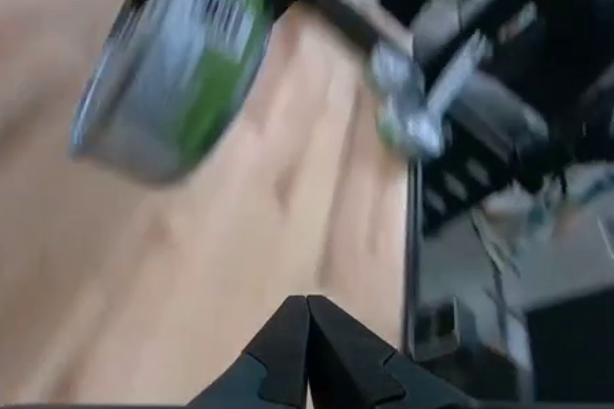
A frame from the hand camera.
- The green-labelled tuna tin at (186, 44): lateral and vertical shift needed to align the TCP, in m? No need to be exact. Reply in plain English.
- Just 0.03 m to the left and 0.06 m up.
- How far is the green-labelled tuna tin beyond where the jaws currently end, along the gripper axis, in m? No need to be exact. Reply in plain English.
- About 0.03 m, forward only.
